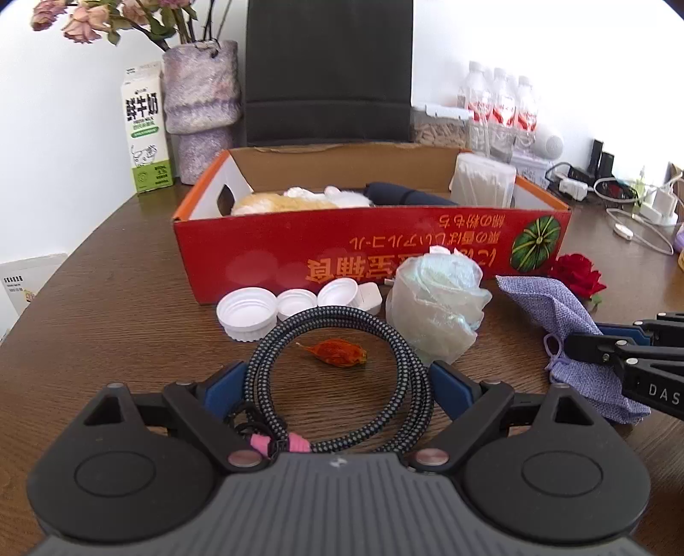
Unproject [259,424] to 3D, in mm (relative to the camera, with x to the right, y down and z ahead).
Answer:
(-34, 59, 125)

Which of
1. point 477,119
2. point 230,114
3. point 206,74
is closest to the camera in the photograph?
point 206,74

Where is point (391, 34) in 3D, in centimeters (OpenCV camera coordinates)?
(7.8, -37.3, 36.2)

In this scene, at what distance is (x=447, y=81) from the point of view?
506 millimetres

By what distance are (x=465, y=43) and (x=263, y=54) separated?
1.284 feet

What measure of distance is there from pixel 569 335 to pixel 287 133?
1.484 ft

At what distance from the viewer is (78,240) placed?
60.5 cm

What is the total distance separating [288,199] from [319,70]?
0.986ft

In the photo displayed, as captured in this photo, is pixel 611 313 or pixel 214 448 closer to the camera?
pixel 214 448

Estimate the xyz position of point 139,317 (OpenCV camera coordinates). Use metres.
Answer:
(-0.159, 0.025, 0.217)

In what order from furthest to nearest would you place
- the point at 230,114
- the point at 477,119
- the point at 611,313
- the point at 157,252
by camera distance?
1. the point at 477,119
2. the point at 230,114
3. the point at 157,252
4. the point at 611,313

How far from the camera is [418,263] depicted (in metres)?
0.17

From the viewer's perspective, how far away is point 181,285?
251 mm

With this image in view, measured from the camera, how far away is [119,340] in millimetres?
195

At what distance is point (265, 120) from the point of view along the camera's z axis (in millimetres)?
433

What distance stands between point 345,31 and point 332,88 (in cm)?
9.9

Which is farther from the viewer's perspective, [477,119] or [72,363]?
[477,119]

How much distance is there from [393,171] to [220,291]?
0.985 ft

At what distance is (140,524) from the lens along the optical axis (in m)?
0.03

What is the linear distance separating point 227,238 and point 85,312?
0.17 m

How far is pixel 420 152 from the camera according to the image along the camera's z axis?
40.4 cm

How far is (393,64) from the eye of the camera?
39.1cm

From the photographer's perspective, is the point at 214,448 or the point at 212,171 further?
the point at 212,171
